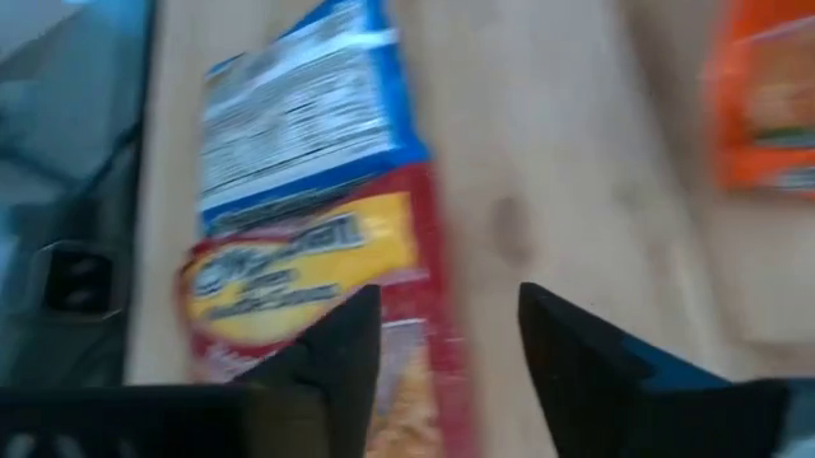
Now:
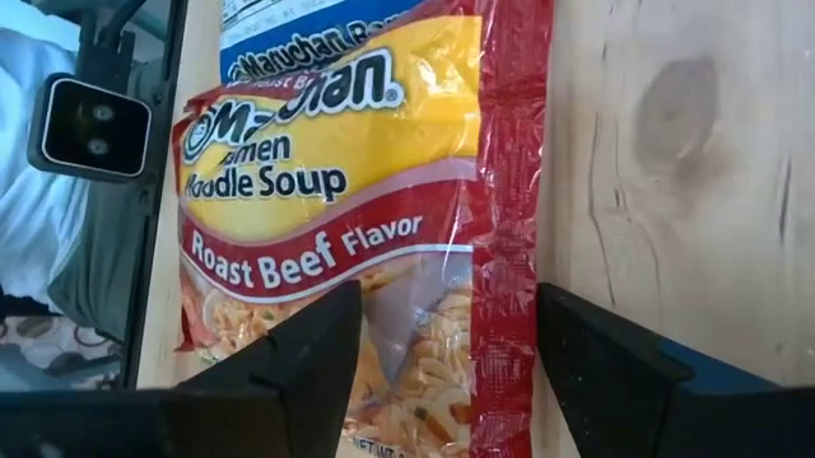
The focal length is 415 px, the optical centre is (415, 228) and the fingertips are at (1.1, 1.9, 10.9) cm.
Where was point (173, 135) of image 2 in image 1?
[174, 278]
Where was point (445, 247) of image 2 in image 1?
[405, 322]
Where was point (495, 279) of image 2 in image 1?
[437, 336]
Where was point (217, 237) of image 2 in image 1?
[243, 342]
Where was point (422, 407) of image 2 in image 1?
[404, 425]
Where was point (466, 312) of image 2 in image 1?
[423, 358]
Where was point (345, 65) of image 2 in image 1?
[323, 222]
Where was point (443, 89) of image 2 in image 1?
[391, 234]
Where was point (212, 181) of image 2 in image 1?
[232, 306]
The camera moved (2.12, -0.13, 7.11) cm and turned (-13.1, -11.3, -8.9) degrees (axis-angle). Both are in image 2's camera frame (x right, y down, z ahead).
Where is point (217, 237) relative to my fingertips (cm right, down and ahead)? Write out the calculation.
Match in image 1: (243, 342)
Lens distortion: small
With the camera's turn undone = (243, 342) rotated by (13.1, 11.3, 8.9) degrees = (329, 221)
Disparity in x = 329 - 217 = 112 px
Pixels from centre = 329 - 415 = -86 px
Depth = (focal length * move right - pixels from centre * move ahead) / disparity = (415 * 2.12 - (-86) * 7.11) / 112 = (879.8 - (-611.46)) / 112 = 1491.26 / 112 = 13.3 cm
Right of the camera = (x - centre x) * depth / focal length = (217 - 415) * 13.3 / 415 = -6.3 cm
Down from the camera = (y - centre y) * depth / focal length = (237 - 228) * 13.3 / 415 = 0.3 cm
Offset = (right, down, depth) - fingertips = (-6.3, 0.3, 13.3) - (1.1, 1.9, 10.9) = (-7.4, -1.6, 2.4) cm
Is that point where the fingertips would close? no
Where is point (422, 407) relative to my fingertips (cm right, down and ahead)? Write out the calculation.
Match in image 1: (404, 425)
Lens distortion: small
With the camera's turn undone = (404, 425) rotated by (13.1, 11.3, 8.9) degrees = (463, 322)
Disparity in y = 322 - 407 = -85 px
Pixels from centre = 322 - 228 = 94 px
Depth = (focal length * move down - pixels from centre * move ahead) / disparity = (415 * (-0.13) - 94 * 7.11) / (-85) = (-53.95 - 668.34) / (-85) = -722.29 / (-85) = 8.5 cm
Right of the camera = (x - centre x) * depth / focal length = (422 - 415) * 8.5 / 415 = 0.1 cm
Down from the camera = (y - centre y) * depth / focal length = (407 - 228) * 8.5 / 415 = 3.7 cm
Offset = (right, down, depth) - fingertips = (0.1, 3.7, 8.5) - (1.1, 1.9, 10.9) = (-1.0, 1.8, -2.4) cm
Is that point where the fingertips would close? maybe
